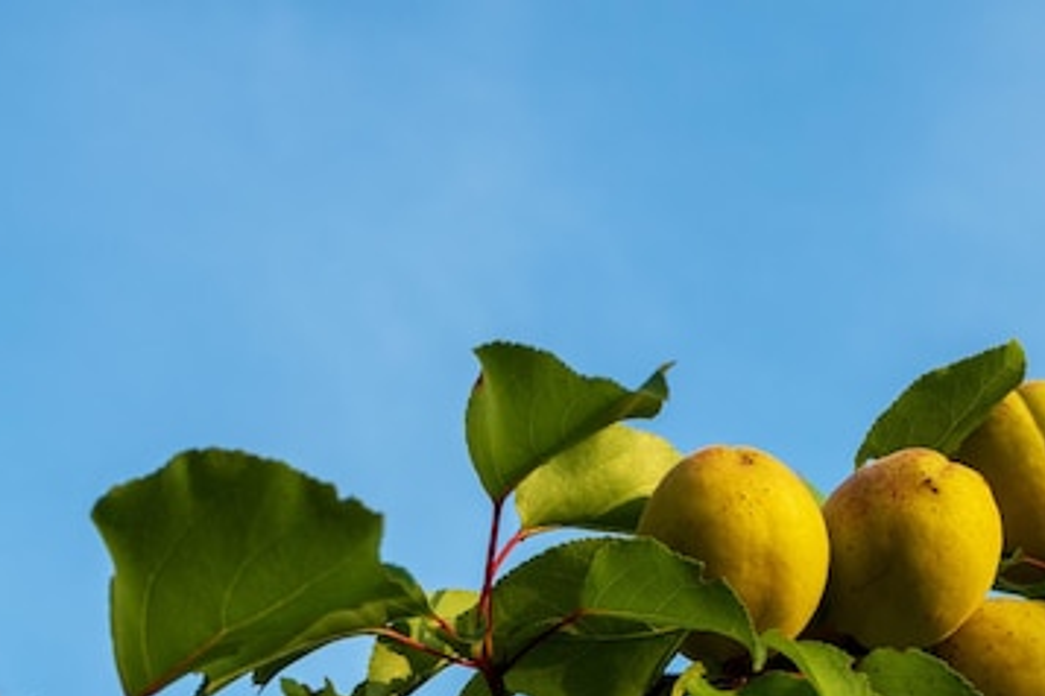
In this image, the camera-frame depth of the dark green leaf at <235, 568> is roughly 0.593 m.
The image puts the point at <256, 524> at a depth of 0.590 m.
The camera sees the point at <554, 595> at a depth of 0.669 m.
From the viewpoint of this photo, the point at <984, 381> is 0.754 m away.
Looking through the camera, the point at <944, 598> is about 0.709 m away.
